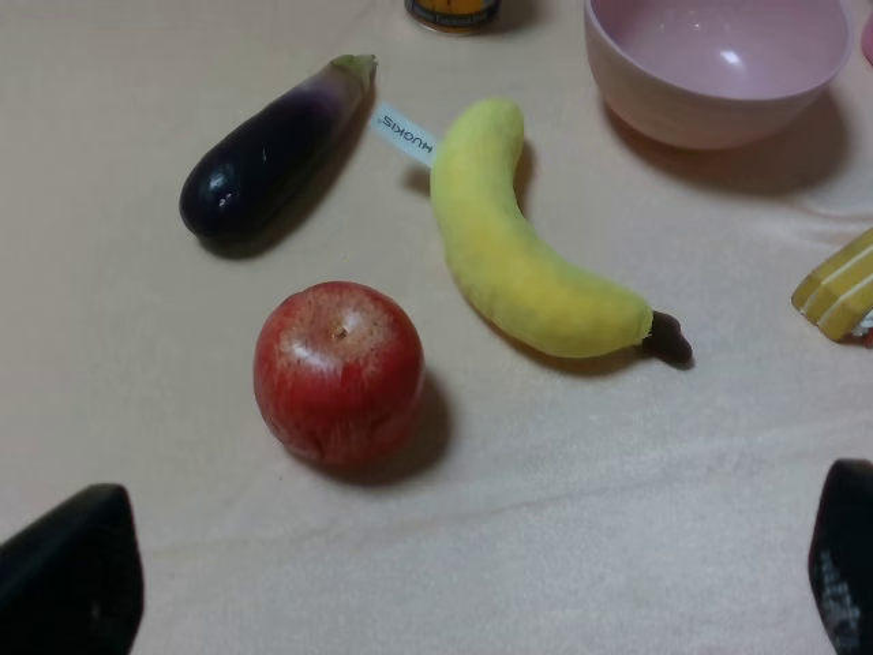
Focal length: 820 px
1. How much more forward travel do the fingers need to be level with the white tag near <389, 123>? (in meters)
Still 0.346 m.
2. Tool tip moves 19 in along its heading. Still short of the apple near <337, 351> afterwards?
no
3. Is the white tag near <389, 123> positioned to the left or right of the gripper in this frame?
That's left.
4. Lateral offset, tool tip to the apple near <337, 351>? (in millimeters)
Maybe 45 mm to the left.
